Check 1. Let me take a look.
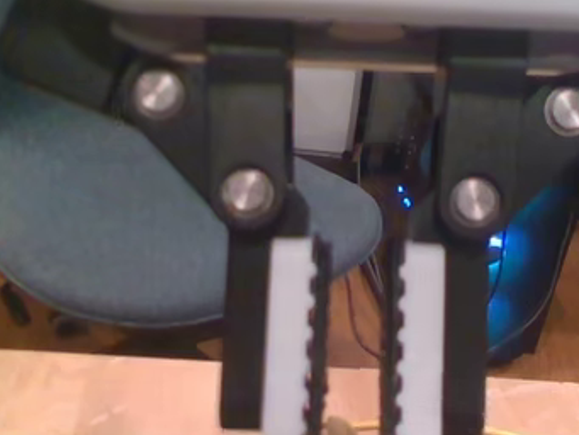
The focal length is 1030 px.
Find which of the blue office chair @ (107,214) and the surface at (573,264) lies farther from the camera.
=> the surface at (573,264)
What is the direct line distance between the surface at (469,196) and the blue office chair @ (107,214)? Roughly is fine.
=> 123 cm
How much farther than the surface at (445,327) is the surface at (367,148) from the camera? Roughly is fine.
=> 206 cm
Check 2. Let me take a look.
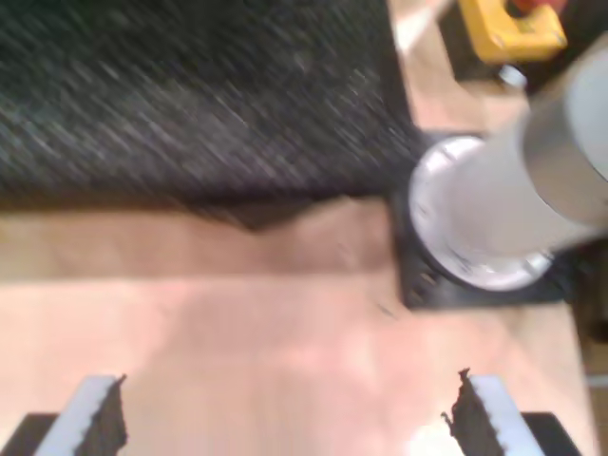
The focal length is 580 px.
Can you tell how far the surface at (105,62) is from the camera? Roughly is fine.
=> 31 cm
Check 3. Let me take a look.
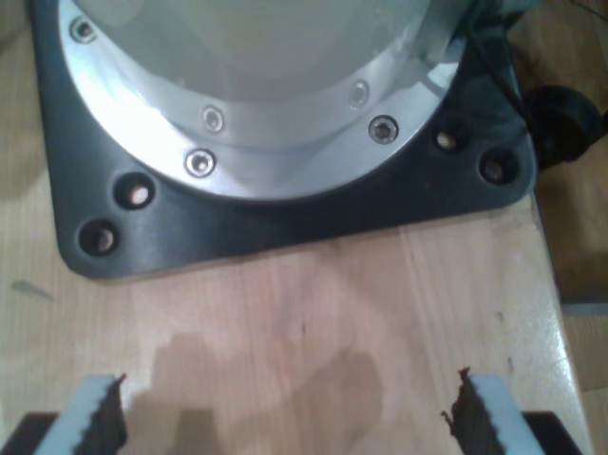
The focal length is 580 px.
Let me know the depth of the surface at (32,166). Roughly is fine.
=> 18 cm
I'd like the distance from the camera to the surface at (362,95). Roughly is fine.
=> 16 cm
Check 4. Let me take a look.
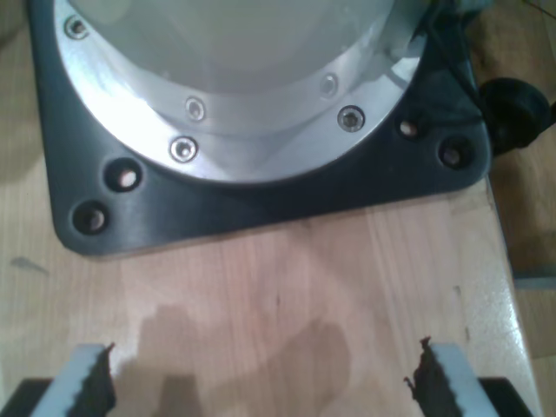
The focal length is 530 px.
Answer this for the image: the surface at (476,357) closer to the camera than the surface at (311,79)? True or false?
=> false
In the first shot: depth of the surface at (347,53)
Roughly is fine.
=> 17 cm
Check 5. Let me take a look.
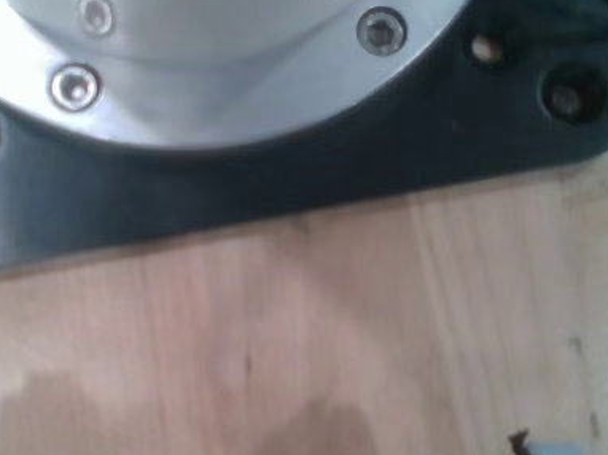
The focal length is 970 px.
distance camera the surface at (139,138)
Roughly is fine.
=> 17 cm
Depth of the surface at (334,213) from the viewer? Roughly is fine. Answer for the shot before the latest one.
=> 18 cm
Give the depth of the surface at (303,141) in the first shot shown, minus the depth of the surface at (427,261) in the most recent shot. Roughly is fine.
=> 209 cm
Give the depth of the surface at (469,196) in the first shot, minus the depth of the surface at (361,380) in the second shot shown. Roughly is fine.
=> -24 cm
